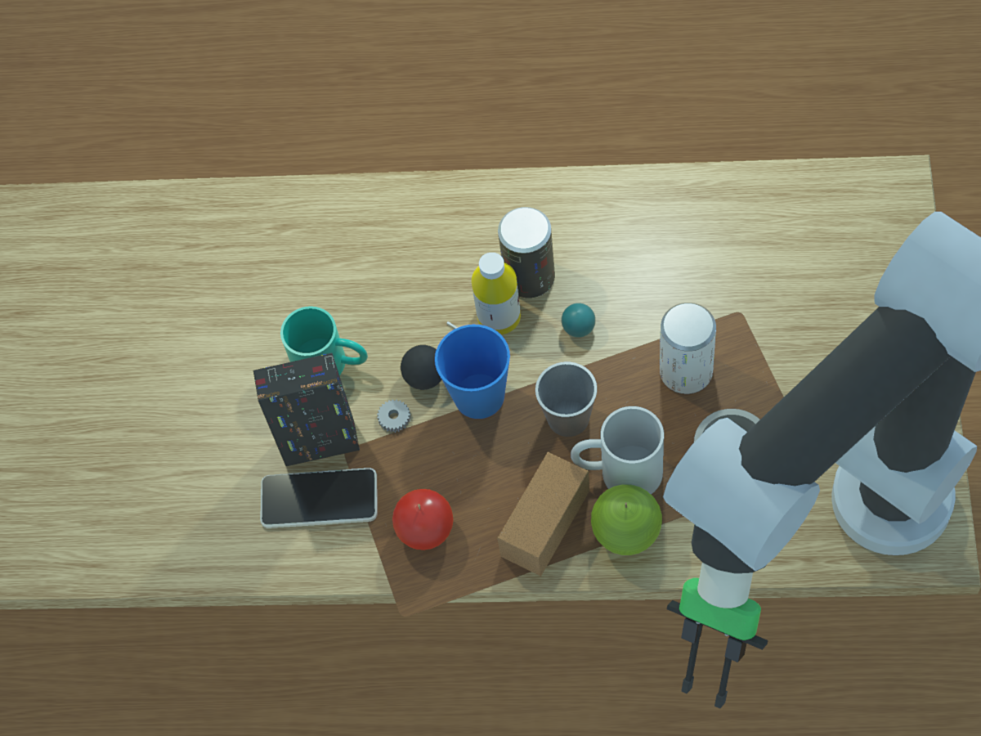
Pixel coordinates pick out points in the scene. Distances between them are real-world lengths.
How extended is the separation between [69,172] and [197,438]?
1218 millimetres

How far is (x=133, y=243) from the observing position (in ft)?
7.952

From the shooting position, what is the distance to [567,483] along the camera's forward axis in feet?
7.058

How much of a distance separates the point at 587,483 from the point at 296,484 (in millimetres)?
358

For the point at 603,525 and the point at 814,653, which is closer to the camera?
the point at 603,525

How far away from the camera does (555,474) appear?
2158mm

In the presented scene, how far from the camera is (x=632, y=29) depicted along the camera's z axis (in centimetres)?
339.4

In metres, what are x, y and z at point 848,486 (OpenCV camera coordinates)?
(0.423, 0.141, 2.150)

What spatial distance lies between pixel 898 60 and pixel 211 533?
5.640 ft

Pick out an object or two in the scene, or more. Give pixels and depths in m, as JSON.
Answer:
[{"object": "gear", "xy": [393, 422], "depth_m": 2.261}, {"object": "mug", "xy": [317, 338], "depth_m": 2.330}]

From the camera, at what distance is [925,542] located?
2121 millimetres

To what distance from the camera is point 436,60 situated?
3.395 meters

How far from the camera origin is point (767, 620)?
2.848 metres

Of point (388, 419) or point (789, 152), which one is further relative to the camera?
point (789, 152)

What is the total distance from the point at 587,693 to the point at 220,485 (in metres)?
0.826

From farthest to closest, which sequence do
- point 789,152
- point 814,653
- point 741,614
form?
point 789,152 → point 814,653 → point 741,614

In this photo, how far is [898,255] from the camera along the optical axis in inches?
67.26

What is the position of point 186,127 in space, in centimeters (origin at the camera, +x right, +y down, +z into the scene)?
(-56.2, -44.6, 336.7)
